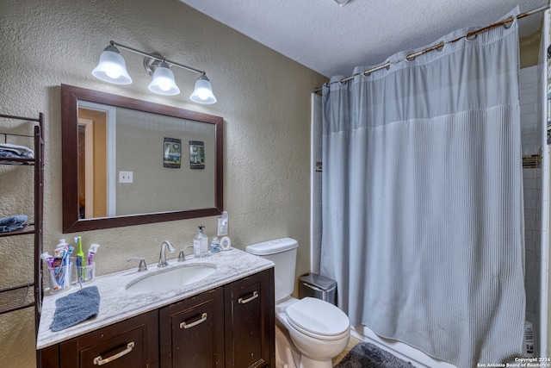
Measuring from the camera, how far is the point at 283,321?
63.3 inches

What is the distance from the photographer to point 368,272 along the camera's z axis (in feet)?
6.32

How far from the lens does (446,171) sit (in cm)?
157

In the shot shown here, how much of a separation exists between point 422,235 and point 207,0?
2.11m

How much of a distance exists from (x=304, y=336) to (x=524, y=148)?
1915mm

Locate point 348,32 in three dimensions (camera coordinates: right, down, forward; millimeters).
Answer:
(533, -1111, 1701)

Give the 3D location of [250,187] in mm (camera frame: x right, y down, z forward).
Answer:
(-196, 27, 1793)

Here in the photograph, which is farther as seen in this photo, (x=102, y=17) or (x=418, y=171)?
(x=418, y=171)

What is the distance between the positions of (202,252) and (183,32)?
1.39 meters

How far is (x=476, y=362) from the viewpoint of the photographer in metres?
1.45

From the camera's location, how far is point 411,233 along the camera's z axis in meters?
1.71

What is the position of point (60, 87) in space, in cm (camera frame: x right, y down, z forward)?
(-100, -45, 108)

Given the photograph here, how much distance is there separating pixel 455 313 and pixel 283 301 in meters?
1.17

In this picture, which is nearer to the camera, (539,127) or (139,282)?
(139,282)

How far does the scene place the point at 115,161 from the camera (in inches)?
48.5

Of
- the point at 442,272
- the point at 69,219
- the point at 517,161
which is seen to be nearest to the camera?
the point at 69,219

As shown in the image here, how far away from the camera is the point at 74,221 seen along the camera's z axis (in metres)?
1.10

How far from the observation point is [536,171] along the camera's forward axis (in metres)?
1.52

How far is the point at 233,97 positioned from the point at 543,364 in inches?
91.8

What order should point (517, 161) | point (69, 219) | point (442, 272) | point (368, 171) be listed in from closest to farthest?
point (69, 219)
point (517, 161)
point (442, 272)
point (368, 171)

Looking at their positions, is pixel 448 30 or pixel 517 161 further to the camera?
pixel 448 30

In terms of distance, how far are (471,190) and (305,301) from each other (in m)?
1.35

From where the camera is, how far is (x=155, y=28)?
1.34 meters
